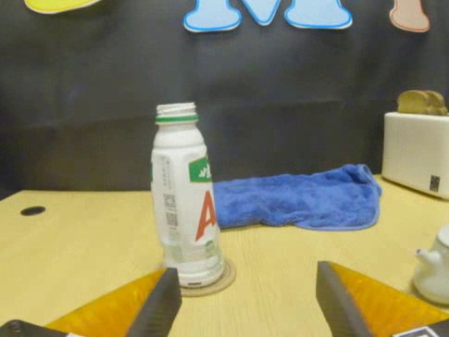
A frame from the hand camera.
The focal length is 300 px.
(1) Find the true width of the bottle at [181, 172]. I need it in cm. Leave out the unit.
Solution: 5.6
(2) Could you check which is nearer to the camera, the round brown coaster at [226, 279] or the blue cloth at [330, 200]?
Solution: round brown coaster
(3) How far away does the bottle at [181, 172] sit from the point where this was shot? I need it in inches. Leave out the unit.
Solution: 10.0
